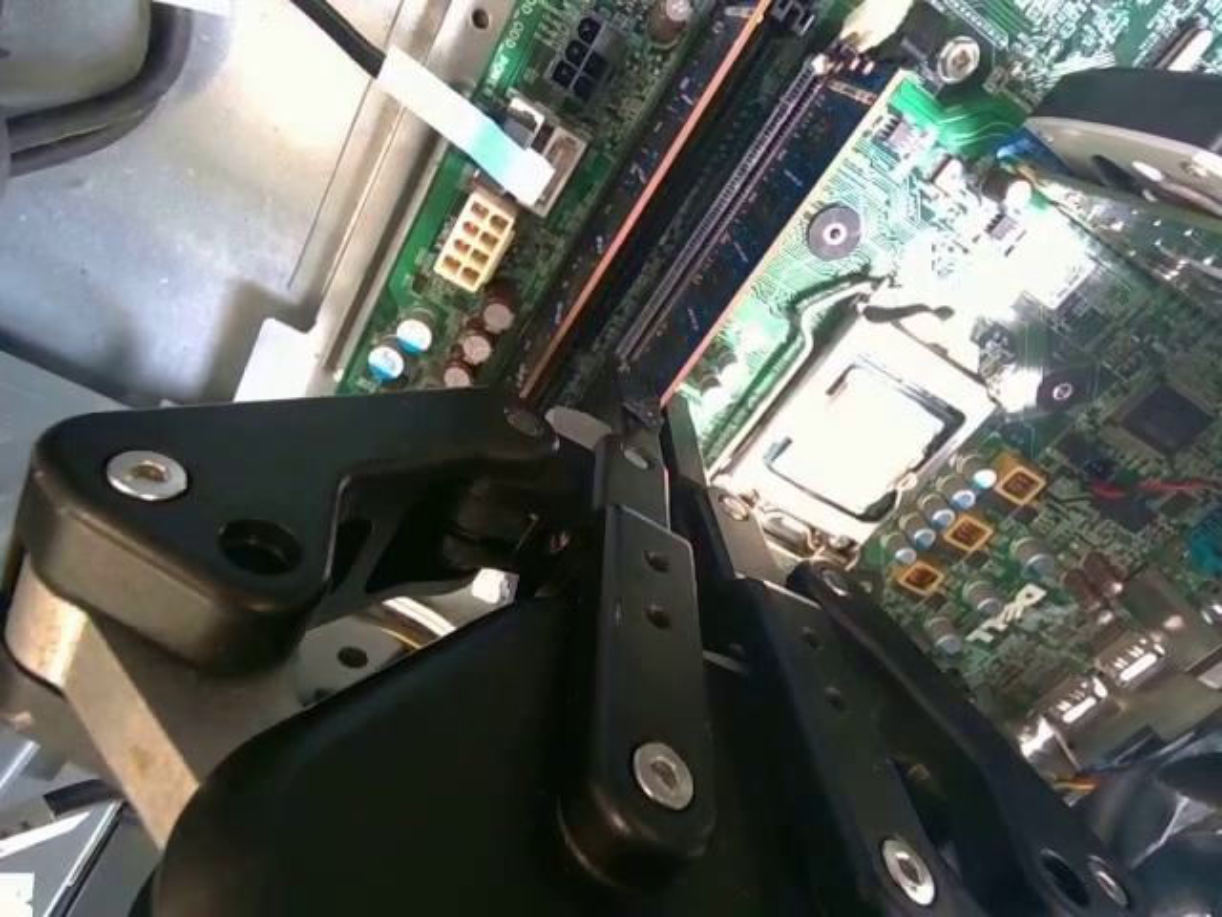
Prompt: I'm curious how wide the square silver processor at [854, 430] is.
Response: 56 mm

